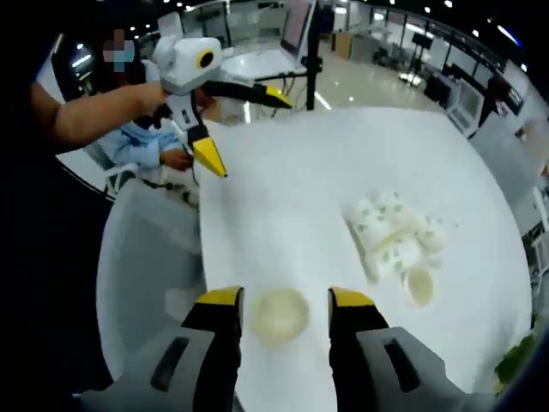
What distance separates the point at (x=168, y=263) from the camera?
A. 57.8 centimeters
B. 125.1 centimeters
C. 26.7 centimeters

C.

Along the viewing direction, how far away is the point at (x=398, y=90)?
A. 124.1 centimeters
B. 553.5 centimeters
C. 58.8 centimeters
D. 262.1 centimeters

D.

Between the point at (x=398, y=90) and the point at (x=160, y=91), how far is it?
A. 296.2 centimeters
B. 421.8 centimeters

B.

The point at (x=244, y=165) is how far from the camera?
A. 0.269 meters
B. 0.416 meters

B.

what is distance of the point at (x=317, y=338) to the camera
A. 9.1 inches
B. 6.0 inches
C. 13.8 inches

A.

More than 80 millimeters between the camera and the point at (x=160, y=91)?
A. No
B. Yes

B.

